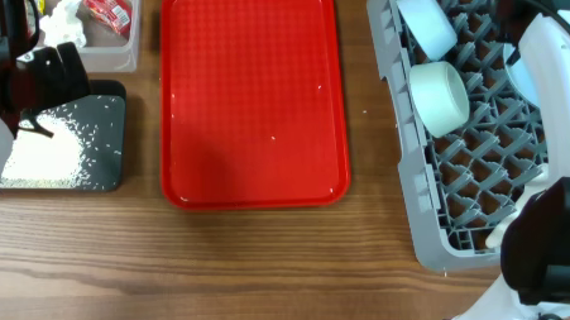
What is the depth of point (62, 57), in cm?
69.3
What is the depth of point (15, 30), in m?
0.562
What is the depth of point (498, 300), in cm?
57.3
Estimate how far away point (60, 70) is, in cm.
66.9
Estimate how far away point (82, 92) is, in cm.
69.6
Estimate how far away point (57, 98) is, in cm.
67.3
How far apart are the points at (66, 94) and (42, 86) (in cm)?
3.8
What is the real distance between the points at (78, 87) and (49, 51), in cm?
5.5
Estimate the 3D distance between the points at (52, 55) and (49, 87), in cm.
3.8
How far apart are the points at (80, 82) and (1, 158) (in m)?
0.220
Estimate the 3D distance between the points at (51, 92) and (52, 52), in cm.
4.6
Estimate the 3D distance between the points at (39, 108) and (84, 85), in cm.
5.9
